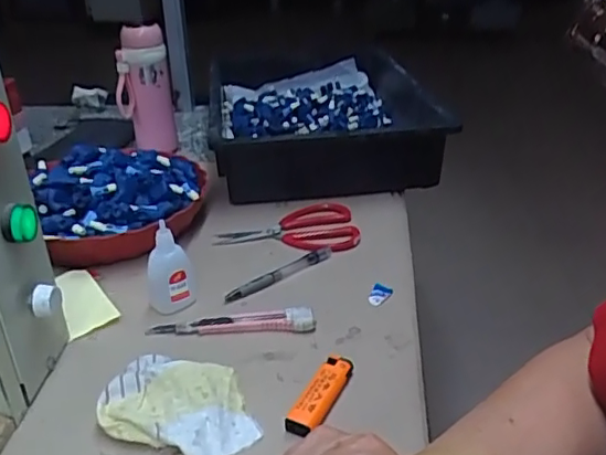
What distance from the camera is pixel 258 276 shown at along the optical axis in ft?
2.04

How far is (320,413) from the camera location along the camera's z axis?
463 millimetres

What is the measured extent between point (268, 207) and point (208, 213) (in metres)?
0.08

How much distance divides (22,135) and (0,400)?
571 mm

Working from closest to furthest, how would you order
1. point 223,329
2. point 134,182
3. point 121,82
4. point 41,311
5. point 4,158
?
1. point 4,158
2. point 41,311
3. point 223,329
4. point 134,182
5. point 121,82

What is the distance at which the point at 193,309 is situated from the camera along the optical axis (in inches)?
23.37

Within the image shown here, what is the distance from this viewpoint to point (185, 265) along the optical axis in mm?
588

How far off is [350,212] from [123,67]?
15.38 inches

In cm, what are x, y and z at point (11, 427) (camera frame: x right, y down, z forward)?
(-21.6, 14.8, 46.1)

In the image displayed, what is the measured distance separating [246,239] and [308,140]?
136 mm

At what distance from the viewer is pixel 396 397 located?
19.29 inches

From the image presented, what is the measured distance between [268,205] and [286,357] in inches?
10.86

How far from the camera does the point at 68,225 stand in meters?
0.65

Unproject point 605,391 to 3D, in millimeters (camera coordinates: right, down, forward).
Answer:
(175, 95, 358)

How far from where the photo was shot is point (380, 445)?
233 millimetres

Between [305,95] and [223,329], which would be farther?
[305,95]

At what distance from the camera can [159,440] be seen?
443 millimetres

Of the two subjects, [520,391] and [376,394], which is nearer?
[520,391]

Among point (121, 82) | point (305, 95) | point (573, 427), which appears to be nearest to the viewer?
point (573, 427)

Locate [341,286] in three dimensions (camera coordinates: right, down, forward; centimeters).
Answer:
(3.9, 5.9, 62.3)

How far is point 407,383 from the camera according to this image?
502mm

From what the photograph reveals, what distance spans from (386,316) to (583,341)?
0.654 ft

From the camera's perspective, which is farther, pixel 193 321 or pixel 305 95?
pixel 305 95
